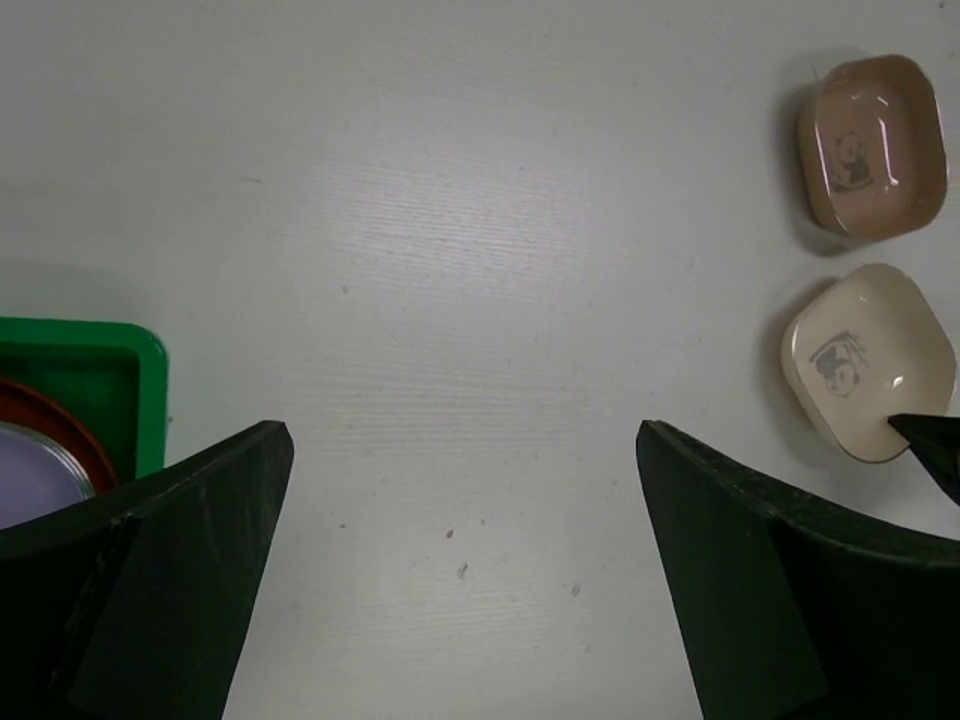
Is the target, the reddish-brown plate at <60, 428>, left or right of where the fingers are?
left
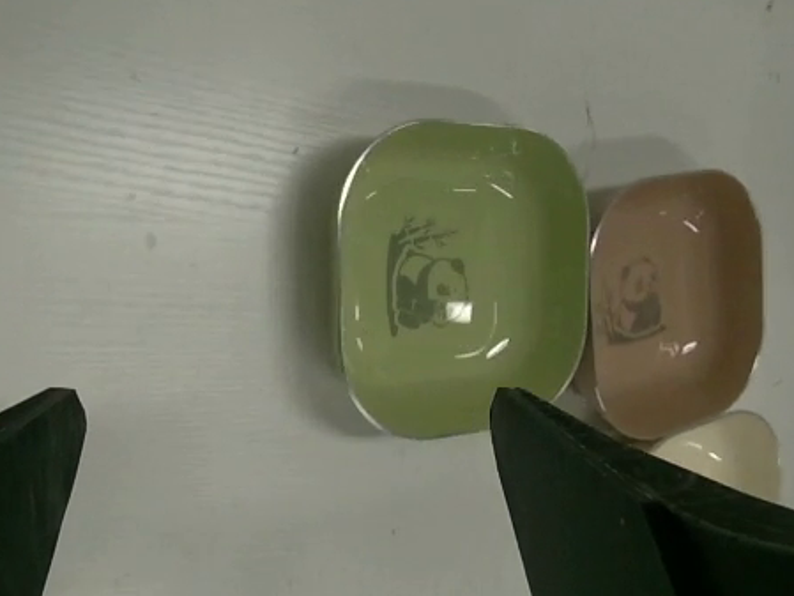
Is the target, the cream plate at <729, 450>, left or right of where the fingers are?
right
